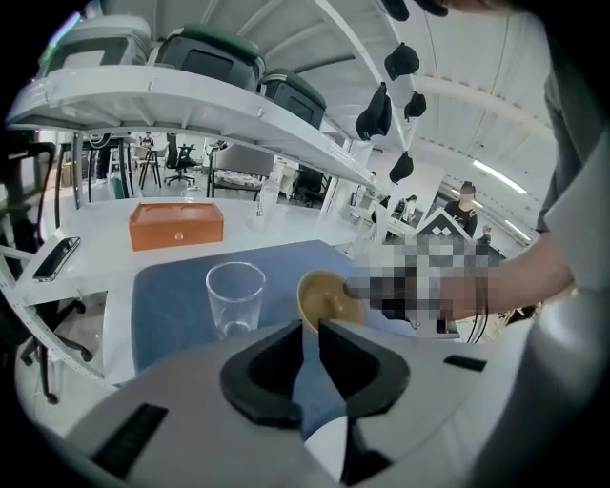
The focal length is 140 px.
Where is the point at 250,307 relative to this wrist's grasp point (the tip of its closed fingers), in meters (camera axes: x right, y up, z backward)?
(-0.063, -0.005, -0.016)

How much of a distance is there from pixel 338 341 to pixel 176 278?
320 millimetres

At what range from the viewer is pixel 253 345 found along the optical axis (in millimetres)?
66

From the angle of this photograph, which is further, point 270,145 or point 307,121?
point 270,145

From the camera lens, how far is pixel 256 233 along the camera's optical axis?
511 millimetres

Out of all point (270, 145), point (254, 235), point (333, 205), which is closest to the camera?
point (254, 235)

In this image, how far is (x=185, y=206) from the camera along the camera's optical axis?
13.92 inches

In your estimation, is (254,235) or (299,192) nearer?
(254,235)

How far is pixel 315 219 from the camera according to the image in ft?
3.377

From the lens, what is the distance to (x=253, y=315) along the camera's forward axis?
0.446 ft

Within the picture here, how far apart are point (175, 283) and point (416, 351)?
0.353 metres

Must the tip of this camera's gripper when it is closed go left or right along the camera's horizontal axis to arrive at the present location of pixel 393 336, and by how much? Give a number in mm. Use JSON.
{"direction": "right", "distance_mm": 41}

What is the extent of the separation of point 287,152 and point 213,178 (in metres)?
0.590

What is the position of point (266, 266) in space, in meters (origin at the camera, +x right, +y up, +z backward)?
(-0.108, -0.052, -0.364)

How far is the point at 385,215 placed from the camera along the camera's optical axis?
115.1 cm

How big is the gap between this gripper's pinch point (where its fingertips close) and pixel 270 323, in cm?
16.3

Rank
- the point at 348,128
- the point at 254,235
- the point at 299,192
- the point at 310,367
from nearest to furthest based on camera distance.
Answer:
the point at 310,367
the point at 254,235
the point at 348,128
the point at 299,192

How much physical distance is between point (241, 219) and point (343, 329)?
0.612 meters

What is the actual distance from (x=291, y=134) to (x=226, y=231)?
1.194 ft

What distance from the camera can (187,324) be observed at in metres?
0.169

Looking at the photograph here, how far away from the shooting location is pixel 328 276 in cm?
24.5

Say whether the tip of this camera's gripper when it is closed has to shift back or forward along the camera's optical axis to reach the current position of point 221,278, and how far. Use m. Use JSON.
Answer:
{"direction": "forward", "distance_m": 0.031}

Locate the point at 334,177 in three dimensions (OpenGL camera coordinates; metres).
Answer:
(0.286, 0.752, -1.460)

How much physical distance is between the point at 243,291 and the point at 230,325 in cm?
4.5

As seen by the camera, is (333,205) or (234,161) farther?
(333,205)

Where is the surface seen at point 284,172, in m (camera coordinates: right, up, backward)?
(-0.549, 1.761, -3.129)

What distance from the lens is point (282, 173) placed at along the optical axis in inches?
123.72
